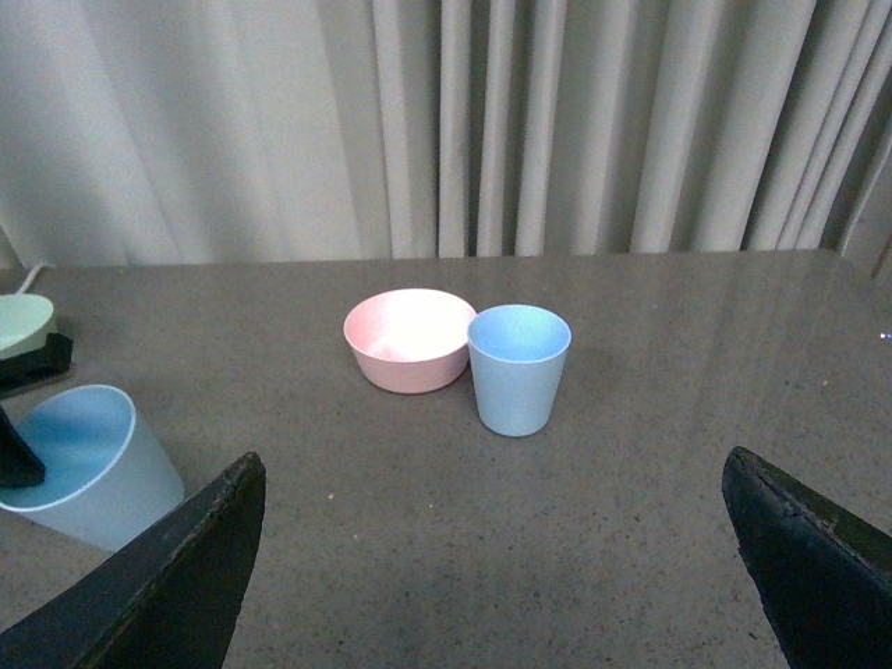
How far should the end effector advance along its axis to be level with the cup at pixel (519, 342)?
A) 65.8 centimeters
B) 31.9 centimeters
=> B
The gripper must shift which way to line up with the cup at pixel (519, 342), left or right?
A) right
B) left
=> A
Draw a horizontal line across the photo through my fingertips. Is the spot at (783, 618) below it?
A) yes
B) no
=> A
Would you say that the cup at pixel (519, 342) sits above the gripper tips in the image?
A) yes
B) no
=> A
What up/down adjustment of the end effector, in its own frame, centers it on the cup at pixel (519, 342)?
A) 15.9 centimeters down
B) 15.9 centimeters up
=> A
